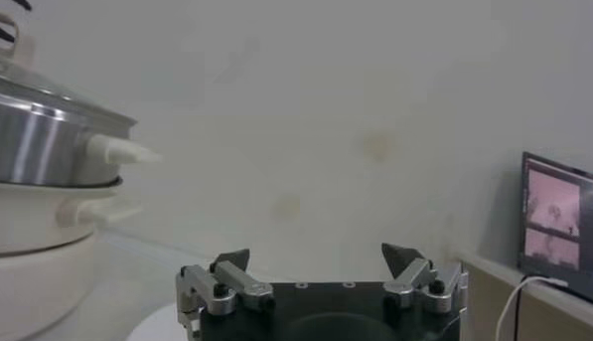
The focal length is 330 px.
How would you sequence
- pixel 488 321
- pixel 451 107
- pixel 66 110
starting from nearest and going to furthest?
pixel 66 110 < pixel 488 321 < pixel 451 107

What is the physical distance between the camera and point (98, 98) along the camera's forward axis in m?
0.64

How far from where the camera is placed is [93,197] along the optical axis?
0.31 meters

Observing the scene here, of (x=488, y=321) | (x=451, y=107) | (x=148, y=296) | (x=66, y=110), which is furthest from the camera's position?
(x=451, y=107)

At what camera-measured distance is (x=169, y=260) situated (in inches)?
23.11

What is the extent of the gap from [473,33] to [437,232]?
44.8 cm

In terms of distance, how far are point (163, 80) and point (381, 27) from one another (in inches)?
18.32

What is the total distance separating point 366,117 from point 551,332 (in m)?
0.48

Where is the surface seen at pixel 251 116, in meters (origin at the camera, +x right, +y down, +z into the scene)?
(-0.090, -0.109, 0.670)

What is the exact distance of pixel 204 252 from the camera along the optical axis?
65.7 cm

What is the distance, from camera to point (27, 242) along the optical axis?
272 mm

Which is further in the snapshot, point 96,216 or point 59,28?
point 59,28

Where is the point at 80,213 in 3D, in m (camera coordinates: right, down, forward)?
(-0.193, 0.038, 0.294)

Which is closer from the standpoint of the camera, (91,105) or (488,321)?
(91,105)

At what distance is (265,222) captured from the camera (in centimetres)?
67.2

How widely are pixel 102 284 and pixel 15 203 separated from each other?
0.750ft

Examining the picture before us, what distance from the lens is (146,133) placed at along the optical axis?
651 mm

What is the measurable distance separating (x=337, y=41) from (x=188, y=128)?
1.167 ft

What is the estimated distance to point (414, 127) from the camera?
2.322ft

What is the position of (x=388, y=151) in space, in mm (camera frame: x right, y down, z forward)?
(199, -40, 701)

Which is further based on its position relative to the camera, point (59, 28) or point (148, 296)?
point (59, 28)

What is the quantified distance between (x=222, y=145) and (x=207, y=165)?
5.1 cm

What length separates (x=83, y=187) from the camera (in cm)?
29.8
